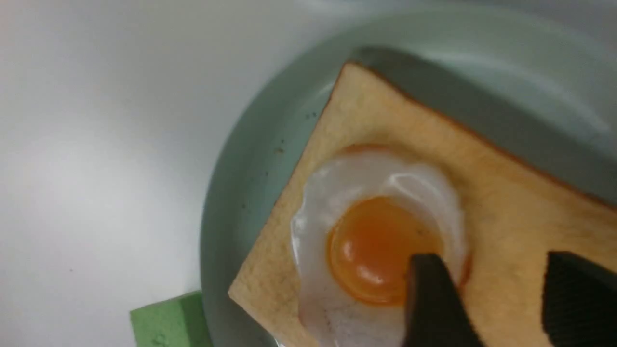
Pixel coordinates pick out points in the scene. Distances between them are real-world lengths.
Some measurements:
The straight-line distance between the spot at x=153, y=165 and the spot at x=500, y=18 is 180 millimetres.
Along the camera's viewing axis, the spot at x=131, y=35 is 235 millimetres out.
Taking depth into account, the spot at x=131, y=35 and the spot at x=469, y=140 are 187 millimetres apart.
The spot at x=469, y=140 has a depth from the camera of 143 millimetres.
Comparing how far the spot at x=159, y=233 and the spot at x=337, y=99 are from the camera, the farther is the spot at x=159, y=233.
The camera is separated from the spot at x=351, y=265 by 150 millimetres.
